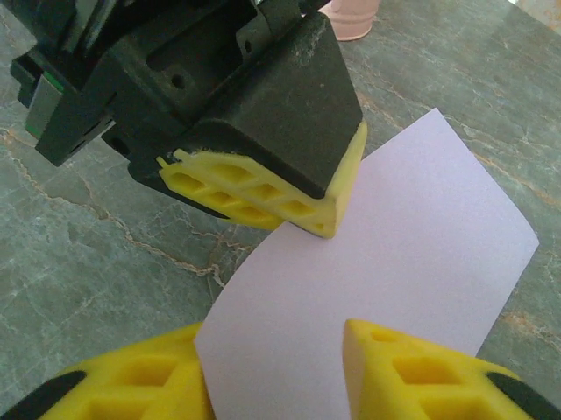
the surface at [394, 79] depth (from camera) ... 264 mm
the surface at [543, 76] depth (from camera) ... 316 mm
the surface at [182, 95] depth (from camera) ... 70 mm
